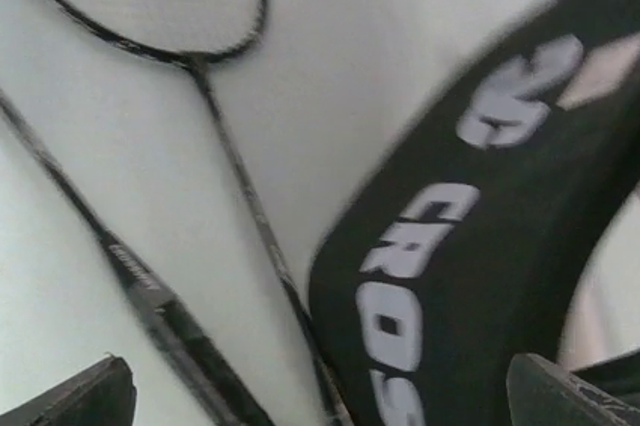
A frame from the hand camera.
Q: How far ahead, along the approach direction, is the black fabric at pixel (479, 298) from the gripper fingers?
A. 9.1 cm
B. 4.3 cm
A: A
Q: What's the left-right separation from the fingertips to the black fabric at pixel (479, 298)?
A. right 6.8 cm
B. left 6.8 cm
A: A
